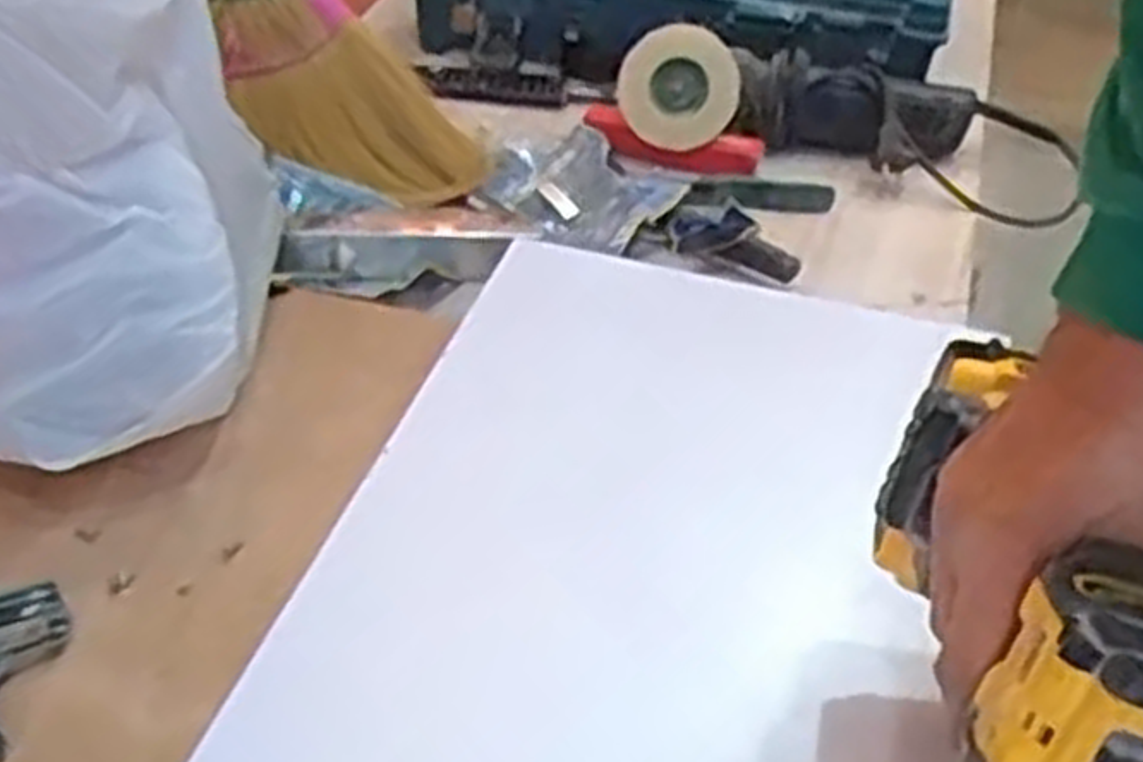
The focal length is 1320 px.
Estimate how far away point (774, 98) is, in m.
1.043
